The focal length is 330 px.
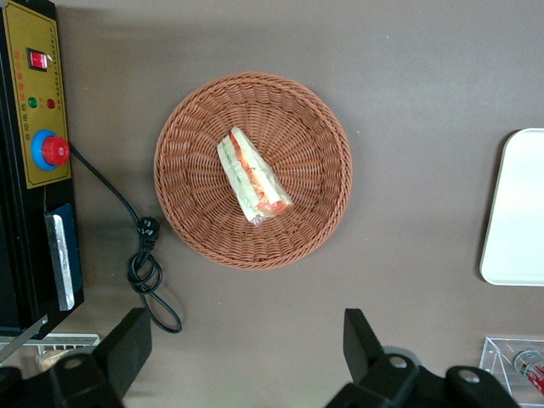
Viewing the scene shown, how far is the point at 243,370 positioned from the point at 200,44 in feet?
1.922

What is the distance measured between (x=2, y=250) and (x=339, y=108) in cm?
50.8

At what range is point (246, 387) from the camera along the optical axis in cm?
65.4

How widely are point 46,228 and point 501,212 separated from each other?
0.710m

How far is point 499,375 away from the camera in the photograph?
0.630m

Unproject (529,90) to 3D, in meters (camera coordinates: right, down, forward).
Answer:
(0.387, -0.179, 0.499)

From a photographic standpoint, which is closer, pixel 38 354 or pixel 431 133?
pixel 431 133

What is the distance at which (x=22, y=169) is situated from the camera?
42.9cm

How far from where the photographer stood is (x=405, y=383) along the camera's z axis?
0.308 feet

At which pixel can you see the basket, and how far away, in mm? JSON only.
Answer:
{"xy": [195, 229], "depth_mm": 530}

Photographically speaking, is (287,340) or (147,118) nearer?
(147,118)

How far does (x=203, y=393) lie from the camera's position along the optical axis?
26.00 inches

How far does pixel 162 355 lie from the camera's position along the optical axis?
639 millimetres

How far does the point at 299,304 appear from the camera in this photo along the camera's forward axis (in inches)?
23.74

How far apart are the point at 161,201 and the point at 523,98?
574 mm

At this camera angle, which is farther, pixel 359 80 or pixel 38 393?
pixel 359 80

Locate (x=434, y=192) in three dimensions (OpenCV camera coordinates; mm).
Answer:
(265, -26, 543)

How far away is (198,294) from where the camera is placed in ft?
1.978
